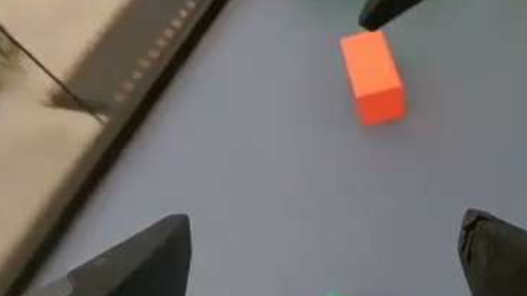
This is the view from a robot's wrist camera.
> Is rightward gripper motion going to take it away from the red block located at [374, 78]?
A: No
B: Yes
A: No
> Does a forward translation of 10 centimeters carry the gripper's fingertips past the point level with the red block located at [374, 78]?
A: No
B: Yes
A: No
